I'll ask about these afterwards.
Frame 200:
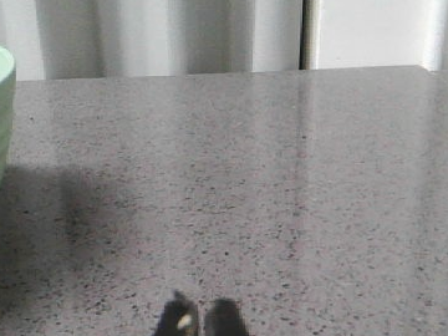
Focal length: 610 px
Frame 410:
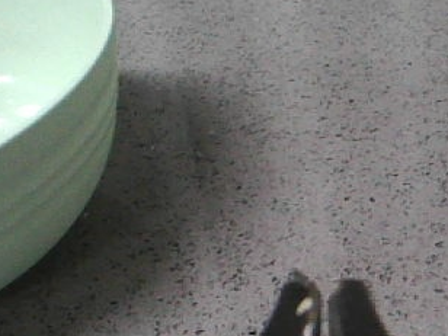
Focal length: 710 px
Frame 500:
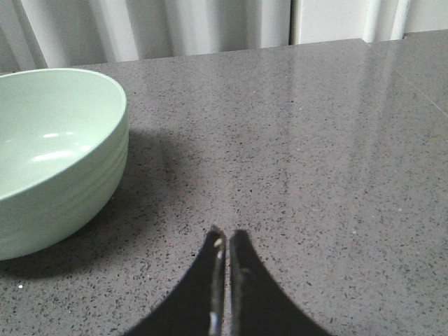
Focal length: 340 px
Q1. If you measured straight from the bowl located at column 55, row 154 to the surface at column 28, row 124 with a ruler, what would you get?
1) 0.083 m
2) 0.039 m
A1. 2

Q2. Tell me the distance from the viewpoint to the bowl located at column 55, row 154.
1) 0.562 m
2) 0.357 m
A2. 2

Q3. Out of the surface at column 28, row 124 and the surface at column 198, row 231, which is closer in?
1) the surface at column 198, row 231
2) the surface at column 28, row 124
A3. 1

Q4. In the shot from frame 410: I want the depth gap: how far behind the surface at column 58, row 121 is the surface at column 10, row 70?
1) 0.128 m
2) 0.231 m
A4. 1

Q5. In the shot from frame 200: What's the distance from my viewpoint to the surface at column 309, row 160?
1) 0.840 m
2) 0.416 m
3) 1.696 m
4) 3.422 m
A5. 2

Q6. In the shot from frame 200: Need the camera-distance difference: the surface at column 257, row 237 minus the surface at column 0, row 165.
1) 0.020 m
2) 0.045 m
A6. 2

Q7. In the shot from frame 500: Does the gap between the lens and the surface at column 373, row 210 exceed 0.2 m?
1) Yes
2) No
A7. 1

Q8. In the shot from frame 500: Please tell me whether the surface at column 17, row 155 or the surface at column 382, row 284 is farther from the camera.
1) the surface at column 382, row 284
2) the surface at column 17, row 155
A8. 2

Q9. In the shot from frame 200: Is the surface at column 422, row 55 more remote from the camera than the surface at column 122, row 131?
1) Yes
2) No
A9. 1

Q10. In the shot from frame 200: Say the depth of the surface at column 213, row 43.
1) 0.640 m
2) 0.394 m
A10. 1

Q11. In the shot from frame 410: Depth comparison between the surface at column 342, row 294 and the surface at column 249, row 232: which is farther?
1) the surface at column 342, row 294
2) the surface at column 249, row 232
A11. 2

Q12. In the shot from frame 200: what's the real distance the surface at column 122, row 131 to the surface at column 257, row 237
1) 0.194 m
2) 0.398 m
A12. 1

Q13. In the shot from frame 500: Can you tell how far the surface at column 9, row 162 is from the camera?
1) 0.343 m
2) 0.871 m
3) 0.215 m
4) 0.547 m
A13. 1

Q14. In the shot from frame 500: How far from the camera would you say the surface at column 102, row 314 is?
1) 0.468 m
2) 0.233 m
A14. 2

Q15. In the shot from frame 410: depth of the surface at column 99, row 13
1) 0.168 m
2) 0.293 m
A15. 2

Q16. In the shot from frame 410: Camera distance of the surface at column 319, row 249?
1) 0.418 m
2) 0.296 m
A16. 2

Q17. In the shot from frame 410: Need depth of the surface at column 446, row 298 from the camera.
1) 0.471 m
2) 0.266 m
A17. 2

